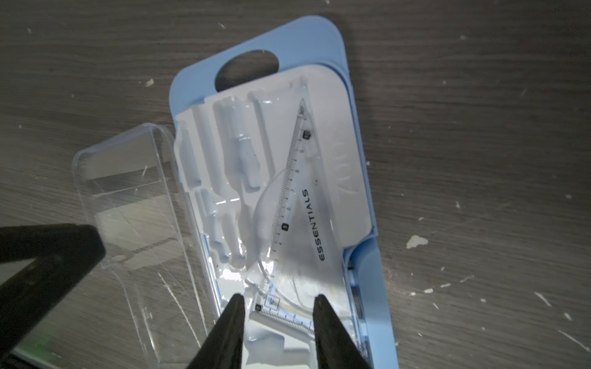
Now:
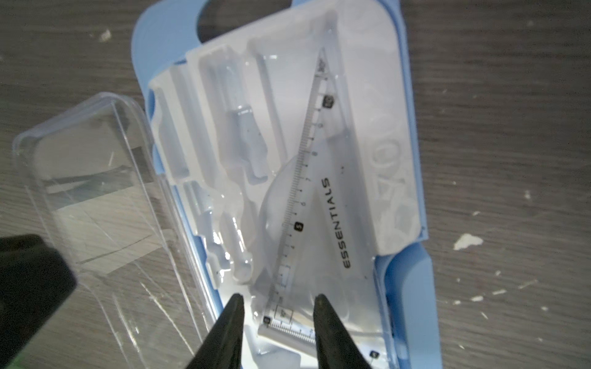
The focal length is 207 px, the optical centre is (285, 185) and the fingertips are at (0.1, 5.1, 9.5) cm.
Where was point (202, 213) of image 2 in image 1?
[208, 216]
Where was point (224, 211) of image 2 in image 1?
[226, 212]
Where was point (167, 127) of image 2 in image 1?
[186, 148]
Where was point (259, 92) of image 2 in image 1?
[255, 126]
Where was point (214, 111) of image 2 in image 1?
[222, 137]
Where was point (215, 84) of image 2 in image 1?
[224, 119]
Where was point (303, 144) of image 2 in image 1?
[288, 164]
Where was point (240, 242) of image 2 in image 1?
[237, 238]
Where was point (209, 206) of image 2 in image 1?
[213, 210]
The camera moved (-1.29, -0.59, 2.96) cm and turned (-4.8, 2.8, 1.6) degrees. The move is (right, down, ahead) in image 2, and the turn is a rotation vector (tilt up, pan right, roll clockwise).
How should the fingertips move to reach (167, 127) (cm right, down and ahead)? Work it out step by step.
Match in image 1: (186, 148)
Lens distortion: small
With the camera's turn undone = (186, 148) rotated by (4.8, -2.8, -1.6) degrees = (170, 132)
Parallax in y = 132 - 127 = 5 px, too small to triangulate
Depth ≈ 8.4 cm
Right of the camera ≈ -4.8 cm
Down from the camera ≈ -2.2 cm
From the fingertips = (right, down, depth) - fingertips = (-4.8, -2.2, 8.4) - (0.1, 5.1, 9.5) = (-4.9, -7.3, -1.1) cm
Between the fingers? no
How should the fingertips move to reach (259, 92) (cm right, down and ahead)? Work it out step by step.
Match in image 1: (255, 126)
Lens distortion: small
With the camera's turn undone = (255, 126) rotated by (4.8, -2.8, -1.6) degrees = (242, 107)
Parallax in x = 242 - 259 = -17 px
Pixels from centre = 242 - 285 = -43 px
Depth = (focal length · move right - pixels from centre · move ahead) / parallax = (207 · (-1.29) - (-43) · 2.96) / (-17) = (-267.03 - (-127.28)) / (-17) = -139.75 / (-17) = 8.2 cm
Right of the camera ≈ -1.0 cm
Down from the camera ≈ -3.5 cm
From the fingertips = (right, down, depth) - fingertips = (-1.0, -3.5, 8.2) - (0.1, 5.1, 9.5) = (-1.1, -8.6, -1.3) cm
Between the fingers? no
